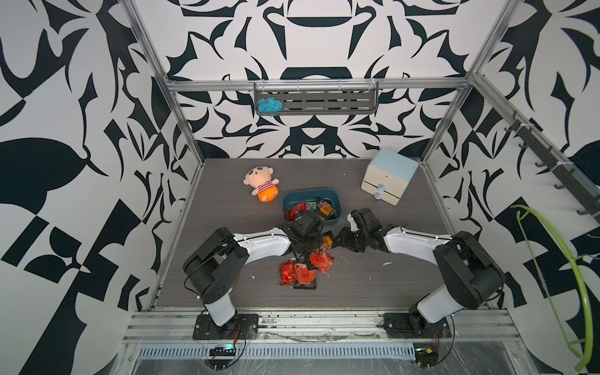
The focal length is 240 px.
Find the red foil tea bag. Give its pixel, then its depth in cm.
(287, 276), 82.3 cm
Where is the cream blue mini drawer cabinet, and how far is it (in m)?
(386, 177), 0.973 m
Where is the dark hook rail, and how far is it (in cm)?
(526, 133), 68.3 cm
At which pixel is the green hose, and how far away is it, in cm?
(519, 213), 72.1 cm
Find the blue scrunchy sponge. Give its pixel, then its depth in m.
(269, 105), 0.920 m
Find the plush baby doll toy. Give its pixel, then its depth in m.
(259, 177), 1.047 m
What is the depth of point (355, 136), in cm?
115.9
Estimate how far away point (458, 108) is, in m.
1.01
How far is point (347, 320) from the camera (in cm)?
77.2
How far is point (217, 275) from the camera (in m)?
0.46
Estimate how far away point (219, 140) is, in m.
1.18
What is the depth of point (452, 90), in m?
0.98
